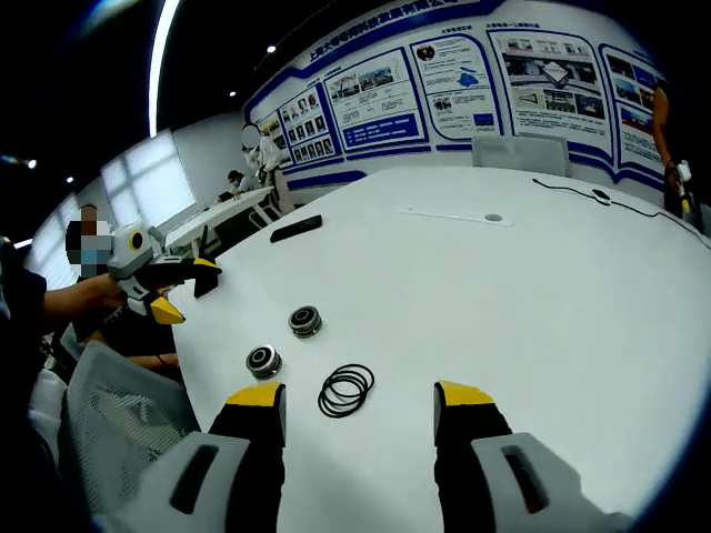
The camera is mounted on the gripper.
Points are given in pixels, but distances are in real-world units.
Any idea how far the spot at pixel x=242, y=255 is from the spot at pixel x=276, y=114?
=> I'd say 343.0 cm.
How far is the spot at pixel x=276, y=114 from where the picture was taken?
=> Looks like 284.1 cm.
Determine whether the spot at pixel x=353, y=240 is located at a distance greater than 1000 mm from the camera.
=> No
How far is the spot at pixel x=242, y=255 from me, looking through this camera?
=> It's about 60.8 cm away.
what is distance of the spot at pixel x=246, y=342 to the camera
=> Maybe 30.0 cm.
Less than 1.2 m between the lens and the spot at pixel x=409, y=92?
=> No
